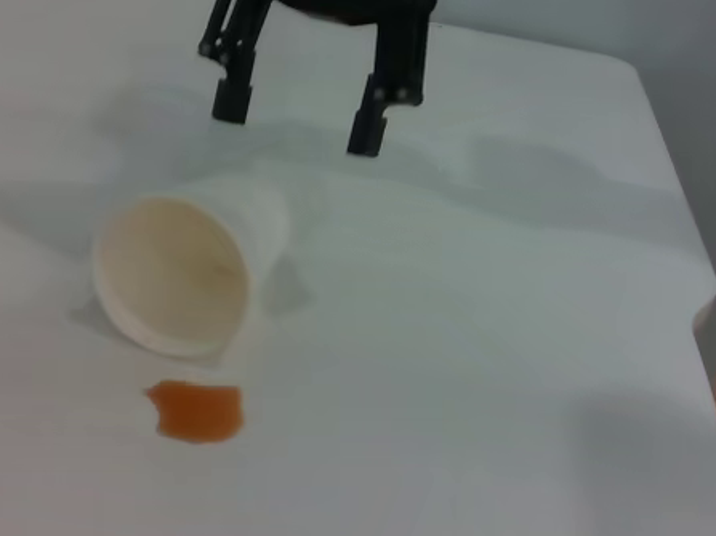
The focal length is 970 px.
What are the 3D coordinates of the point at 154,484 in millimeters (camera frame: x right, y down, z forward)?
(-73, 78, 350)

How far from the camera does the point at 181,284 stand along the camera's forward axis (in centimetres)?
41.3

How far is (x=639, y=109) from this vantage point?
78.0cm

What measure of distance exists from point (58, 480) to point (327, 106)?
1.292 ft

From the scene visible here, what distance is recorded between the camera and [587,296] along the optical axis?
0.517 m

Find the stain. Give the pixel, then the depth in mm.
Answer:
(197,413), 386 mm

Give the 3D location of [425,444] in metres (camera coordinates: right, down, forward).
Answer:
(0.027, 0.071, 0.395)

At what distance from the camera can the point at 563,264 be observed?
542 mm

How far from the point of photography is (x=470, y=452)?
0.395 metres

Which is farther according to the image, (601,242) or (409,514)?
(601,242)

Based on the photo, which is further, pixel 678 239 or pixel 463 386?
pixel 678 239

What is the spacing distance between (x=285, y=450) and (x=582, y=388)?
14.7 centimetres

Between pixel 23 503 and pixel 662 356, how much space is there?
303 millimetres

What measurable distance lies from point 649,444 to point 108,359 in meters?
0.231

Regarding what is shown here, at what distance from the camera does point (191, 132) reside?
60.5 centimetres

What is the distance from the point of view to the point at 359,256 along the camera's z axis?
511mm

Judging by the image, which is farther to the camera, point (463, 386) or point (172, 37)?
point (172, 37)

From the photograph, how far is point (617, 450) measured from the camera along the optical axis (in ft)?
1.357
